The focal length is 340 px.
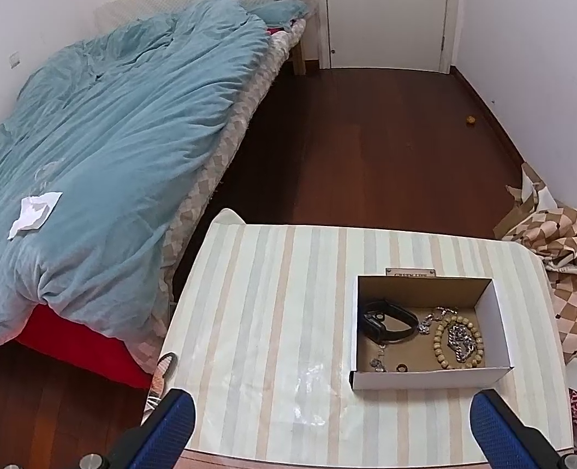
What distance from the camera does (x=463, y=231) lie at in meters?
1.075

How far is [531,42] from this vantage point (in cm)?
96.7

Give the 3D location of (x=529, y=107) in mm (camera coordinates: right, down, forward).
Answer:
(991, -605, 1100)

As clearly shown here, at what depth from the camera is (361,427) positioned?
326mm

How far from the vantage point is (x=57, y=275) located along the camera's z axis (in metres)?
0.401

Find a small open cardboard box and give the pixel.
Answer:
(495, 306)

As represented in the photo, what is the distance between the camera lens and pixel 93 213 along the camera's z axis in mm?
444

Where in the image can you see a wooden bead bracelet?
(439,343)

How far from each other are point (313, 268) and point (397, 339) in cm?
16.3

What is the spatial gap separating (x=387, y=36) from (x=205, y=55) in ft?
5.334

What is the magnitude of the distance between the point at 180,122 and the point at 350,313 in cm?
50.6

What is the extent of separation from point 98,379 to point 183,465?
749 millimetres

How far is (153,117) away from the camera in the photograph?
2.131 ft

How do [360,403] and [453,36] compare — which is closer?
[360,403]

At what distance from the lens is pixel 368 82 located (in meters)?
1.995

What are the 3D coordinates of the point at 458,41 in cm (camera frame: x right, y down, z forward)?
(110.5, -141.8, 185.2)

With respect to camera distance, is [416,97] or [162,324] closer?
[162,324]

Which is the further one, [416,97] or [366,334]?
[416,97]

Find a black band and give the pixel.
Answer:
(388,320)

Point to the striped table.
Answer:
[273, 315]

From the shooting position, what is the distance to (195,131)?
65.2 centimetres
